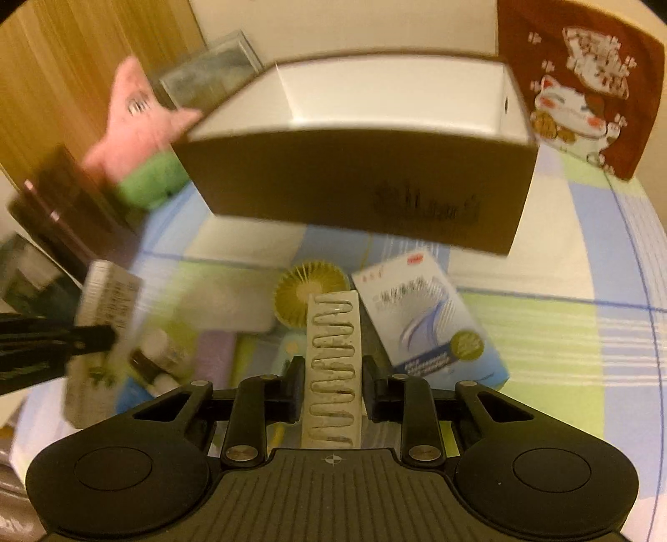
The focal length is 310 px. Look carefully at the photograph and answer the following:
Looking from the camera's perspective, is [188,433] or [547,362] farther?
[547,362]

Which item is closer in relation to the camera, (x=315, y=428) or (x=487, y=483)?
(x=487, y=483)

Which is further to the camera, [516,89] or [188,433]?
[516,89]

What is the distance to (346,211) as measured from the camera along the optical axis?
280 mm

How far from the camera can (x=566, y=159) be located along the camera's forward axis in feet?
1.00

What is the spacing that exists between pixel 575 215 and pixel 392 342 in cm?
26.1

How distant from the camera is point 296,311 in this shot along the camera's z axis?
0.23 meters

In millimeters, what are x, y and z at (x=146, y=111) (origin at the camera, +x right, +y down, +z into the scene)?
(-268, -256, 339)

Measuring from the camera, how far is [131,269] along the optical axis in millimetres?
355

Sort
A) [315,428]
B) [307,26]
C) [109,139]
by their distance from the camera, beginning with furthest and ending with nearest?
1. [307,26]
2. [109,139]
3. [315,428]

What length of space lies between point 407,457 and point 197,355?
0.23 meters

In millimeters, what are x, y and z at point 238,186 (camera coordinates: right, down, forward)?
(-97, -105, 301)

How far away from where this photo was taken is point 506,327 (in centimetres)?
21.6

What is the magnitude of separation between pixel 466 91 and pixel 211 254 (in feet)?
1.27

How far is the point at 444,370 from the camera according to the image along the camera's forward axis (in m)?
0.17

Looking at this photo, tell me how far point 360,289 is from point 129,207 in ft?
1.24

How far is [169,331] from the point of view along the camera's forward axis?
0.28m

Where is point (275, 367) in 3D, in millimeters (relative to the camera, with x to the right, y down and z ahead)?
(-45, 63, 241)

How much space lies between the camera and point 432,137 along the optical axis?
0.599ft

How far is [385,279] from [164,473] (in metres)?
0.19

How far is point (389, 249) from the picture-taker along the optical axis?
0.28 metres

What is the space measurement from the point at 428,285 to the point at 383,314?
0.04m

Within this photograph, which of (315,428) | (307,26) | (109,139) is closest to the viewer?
(315,428)
